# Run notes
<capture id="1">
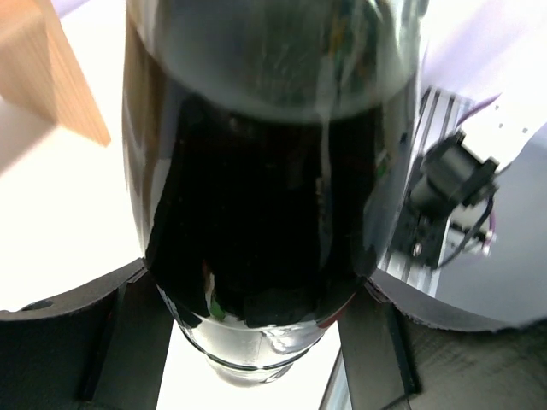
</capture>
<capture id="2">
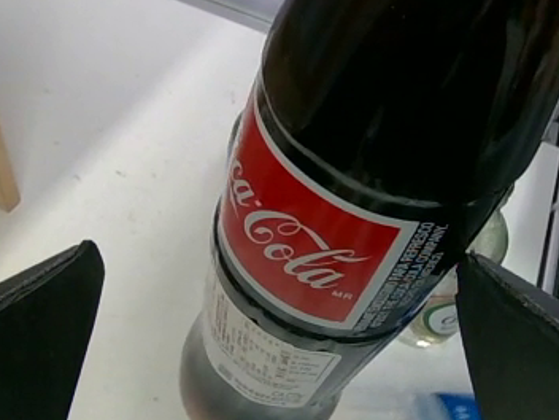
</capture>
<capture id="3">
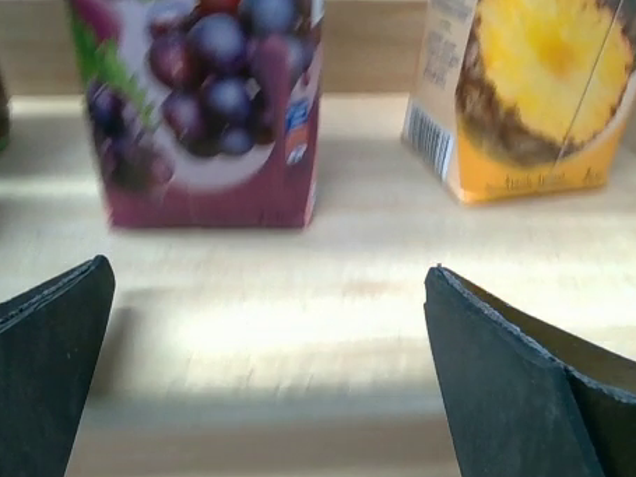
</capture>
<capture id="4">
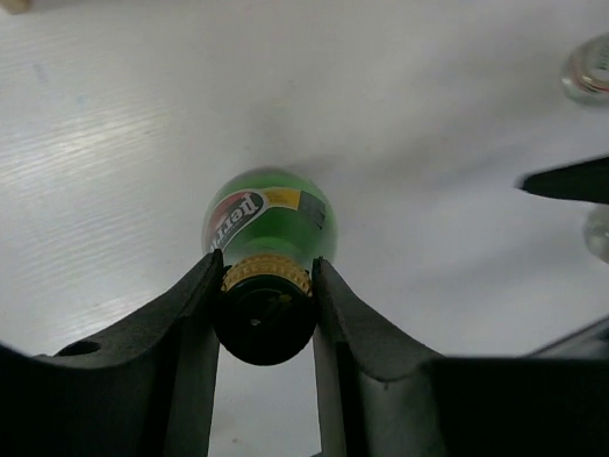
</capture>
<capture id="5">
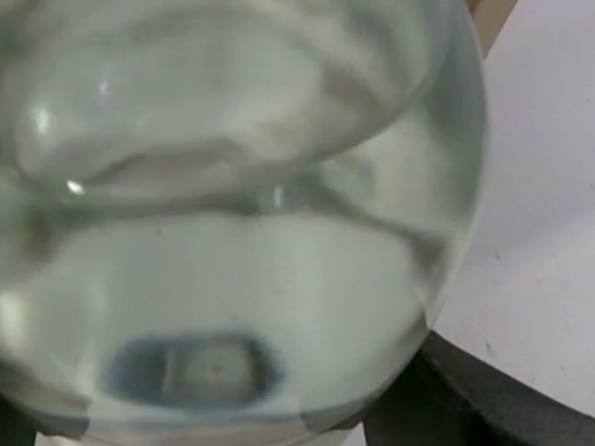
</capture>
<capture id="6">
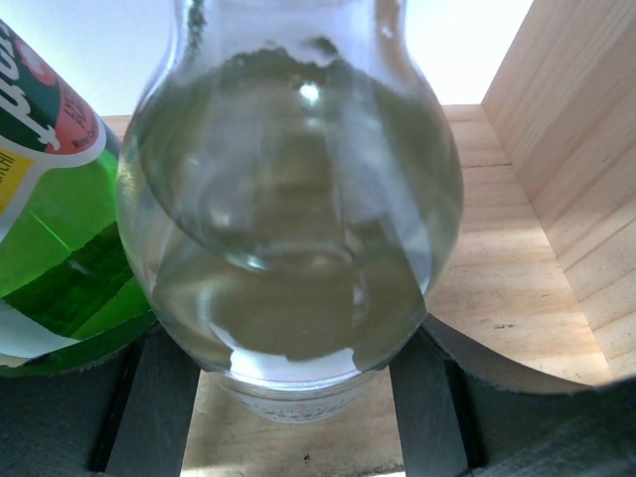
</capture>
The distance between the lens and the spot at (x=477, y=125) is 23.8 cm.
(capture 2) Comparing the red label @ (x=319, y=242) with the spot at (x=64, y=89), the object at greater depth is the spot at (x=64, y=89).
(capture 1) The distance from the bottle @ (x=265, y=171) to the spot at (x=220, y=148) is 0.9 cm.
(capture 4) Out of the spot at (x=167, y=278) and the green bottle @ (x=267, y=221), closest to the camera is the green bottle @ (x=267, y=221).
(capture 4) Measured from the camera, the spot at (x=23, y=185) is 32.9 cm away.
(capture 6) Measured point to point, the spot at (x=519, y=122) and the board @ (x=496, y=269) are 8.7 cm apart.
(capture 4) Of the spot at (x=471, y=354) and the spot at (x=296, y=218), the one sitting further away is the spot at (x=471, y=354).
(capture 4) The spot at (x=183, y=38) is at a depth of 34.3 cm.
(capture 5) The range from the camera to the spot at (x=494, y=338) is 41.5 cm.
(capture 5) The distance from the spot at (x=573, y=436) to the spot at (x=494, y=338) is 35.5 cm.
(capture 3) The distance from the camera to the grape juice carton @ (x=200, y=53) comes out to 15.1 cm.
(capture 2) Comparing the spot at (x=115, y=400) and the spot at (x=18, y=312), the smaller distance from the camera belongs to the spot at (x=18, y=312).
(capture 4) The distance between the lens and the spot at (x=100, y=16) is 32.6 cm.
